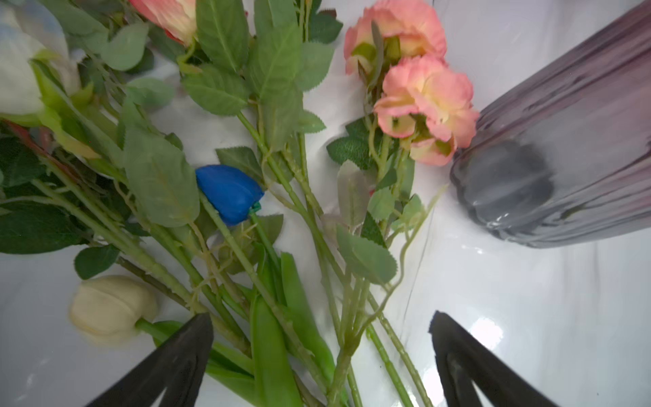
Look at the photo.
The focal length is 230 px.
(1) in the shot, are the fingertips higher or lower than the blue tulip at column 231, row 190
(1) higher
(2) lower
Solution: (2)
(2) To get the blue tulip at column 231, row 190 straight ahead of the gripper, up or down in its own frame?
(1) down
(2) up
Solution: (2)
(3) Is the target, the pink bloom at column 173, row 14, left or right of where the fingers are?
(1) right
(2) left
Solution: (2)
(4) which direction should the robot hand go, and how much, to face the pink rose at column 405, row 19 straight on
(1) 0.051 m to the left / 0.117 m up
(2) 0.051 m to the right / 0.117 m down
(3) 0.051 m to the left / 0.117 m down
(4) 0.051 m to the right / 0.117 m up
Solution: (4)
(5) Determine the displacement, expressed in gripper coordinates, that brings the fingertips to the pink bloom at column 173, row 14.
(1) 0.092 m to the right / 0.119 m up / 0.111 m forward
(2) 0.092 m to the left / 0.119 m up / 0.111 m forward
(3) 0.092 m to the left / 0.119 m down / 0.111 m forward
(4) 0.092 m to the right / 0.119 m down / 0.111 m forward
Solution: (2)
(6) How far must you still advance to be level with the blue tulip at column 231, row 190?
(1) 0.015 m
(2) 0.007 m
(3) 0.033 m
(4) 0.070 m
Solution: (4)
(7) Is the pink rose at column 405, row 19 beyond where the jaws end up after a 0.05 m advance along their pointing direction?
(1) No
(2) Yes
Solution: (2)
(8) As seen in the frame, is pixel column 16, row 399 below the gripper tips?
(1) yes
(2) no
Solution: (1)
